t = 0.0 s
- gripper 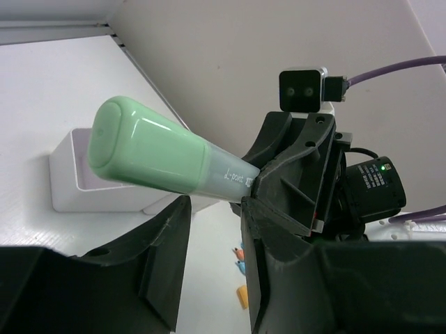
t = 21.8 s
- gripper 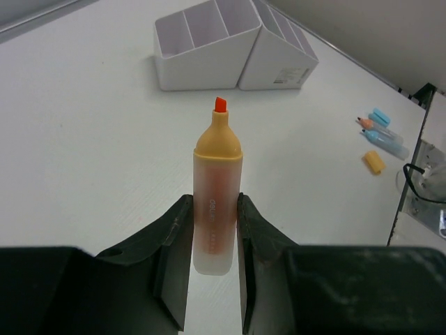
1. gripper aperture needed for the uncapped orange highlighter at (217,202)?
2.3 cm.
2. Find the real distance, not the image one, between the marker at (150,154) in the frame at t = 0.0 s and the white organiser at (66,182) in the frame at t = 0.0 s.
30.1 cm.
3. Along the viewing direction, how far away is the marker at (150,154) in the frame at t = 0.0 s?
9.4 cm.
